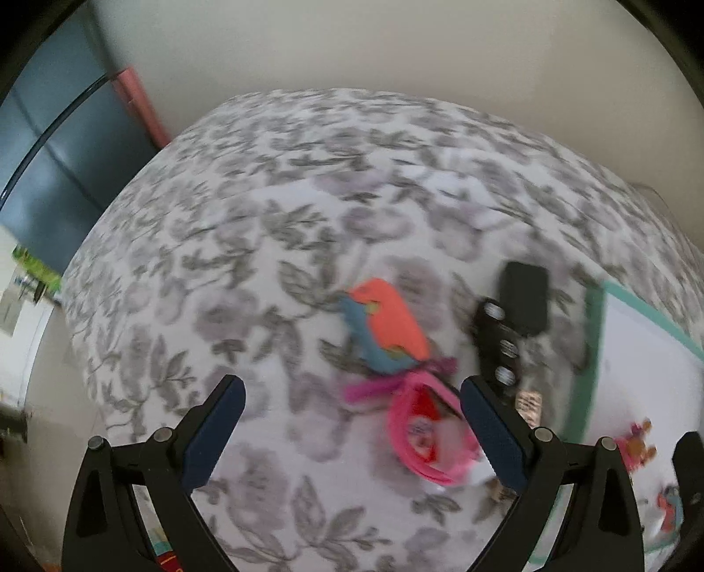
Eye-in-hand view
**between the spot at pixel x=401, y=186 and the spot at pixel x=214, y=371 which is further from camera**
It's the spot at pixel x=401, y=186.

**How much distance lies between the spot at pixel x=184, y=312 and the floral cloth seen at x=247, y=246, point to point, in centimeters?**
Looks like 9.7 cm.

**Determine whether the floral cloth seen at x=247, y=246 or the spot at pixel x=192, y=363 is closer to the camera.**
The spot at pixel x=192, y=363 is closer to the camera.

**Which of the two, the spot at pixel x=417, y=325 or the spot at pixel x=308, y=202, is further from the camera?**
I'd go with the spot at pixel x=308, y=202.

**Distance of the spot at pixel x=276, y=240 relative to the spot at pixel x=214, y=371, in centimeters?**
Roughly 14.0 cm.

**How far are the spot at pixel x=308, y=202 and the spot at pixel x=192, y=363 from each other, in centimeters?**
Straight line: 20.3 cm.

**Distance of the spot at pixel x=401, y=186 relative to the spot at pixel x=417, y=325, in centimeters?**
It comes to 16.2 cm.

**Give the depth of the spot at pixel x=184, y=312 relative to the camera. (Unit: centimeters)**
Roughly 24.3 cm from the viewpoint.

